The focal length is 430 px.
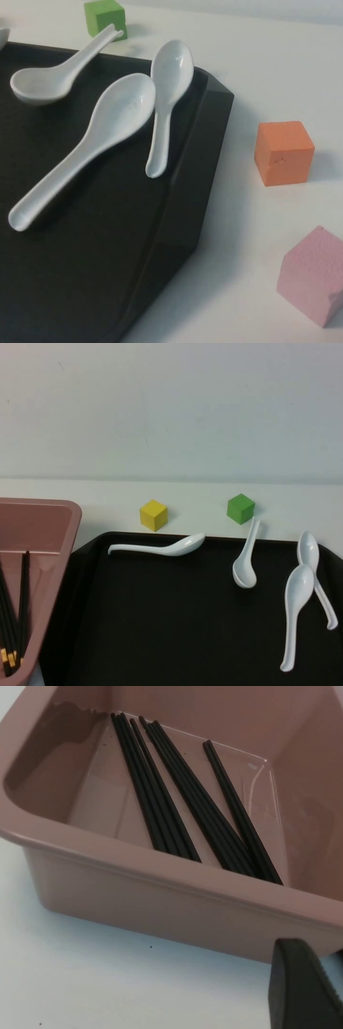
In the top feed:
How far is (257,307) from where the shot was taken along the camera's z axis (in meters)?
0.23

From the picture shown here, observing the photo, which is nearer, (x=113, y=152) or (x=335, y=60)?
(x=113, y=152)

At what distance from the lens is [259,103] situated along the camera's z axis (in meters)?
0.38

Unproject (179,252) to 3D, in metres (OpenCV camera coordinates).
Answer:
(0.004, 0.045, 0.238)

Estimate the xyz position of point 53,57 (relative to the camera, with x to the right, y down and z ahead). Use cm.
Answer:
(-10.4, -10.1, 39.8)

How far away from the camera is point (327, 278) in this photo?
0.20 meters

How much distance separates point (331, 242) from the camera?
8.59 inches

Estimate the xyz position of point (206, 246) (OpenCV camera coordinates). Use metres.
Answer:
(0.021, 0.046, 0.264)

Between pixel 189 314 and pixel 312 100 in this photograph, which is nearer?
pixel 189 314

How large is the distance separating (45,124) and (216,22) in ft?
0.79

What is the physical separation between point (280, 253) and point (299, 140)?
0.258ft

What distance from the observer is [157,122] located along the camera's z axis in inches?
13.00

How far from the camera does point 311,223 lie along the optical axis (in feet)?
0.90

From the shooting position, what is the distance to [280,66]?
41.9cm

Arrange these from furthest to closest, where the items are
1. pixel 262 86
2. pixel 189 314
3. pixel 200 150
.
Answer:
pixel 262 86
pixel 200 150
pixel 189 314

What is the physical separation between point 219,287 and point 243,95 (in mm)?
198

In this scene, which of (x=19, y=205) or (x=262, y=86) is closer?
(x=19, y=205)

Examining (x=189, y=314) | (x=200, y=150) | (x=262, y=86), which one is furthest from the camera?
(x=262, y=86)

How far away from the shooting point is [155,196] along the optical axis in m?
0.29

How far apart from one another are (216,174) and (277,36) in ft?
0.74

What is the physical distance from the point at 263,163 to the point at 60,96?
168 mm

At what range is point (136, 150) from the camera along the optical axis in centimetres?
32.2

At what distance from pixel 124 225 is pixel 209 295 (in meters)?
0.07
